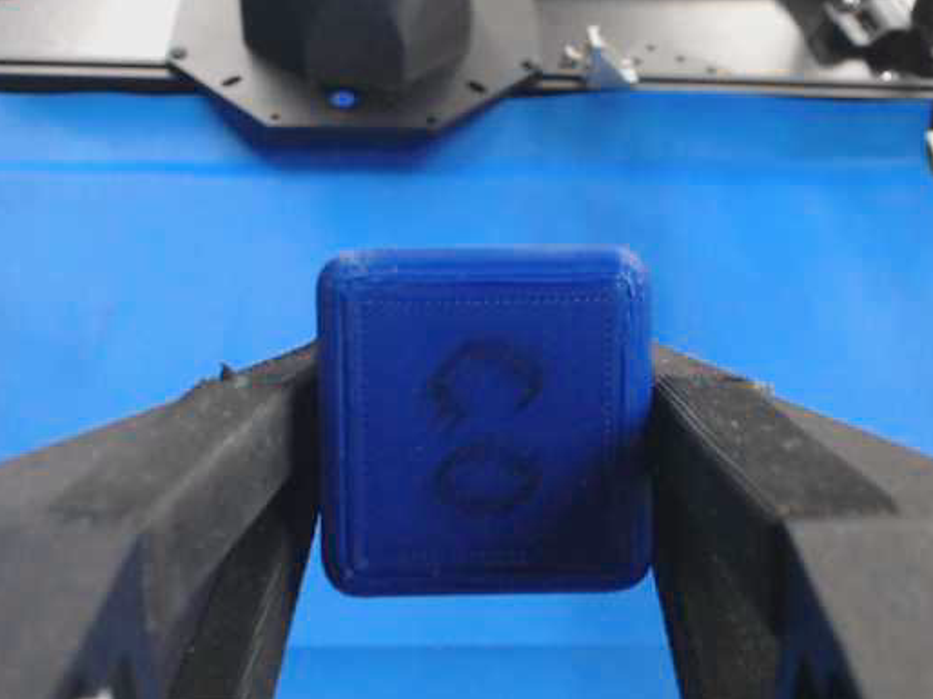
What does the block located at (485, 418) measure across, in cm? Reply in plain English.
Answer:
The span of the block located at (485, 418) from edge to edge is 3.8 cm.
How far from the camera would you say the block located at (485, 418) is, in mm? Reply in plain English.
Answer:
The distance between the lens and the block located at (485, 418) is 135 mm.
